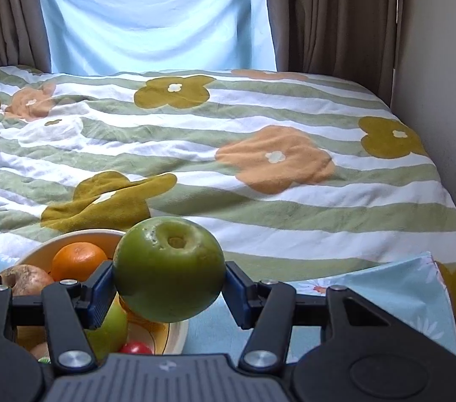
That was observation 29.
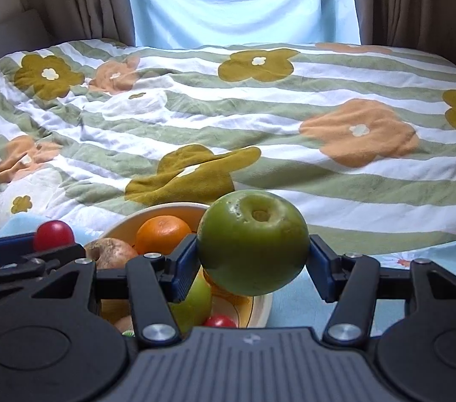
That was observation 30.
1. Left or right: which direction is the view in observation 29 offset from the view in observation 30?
right
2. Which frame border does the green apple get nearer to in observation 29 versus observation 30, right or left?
left
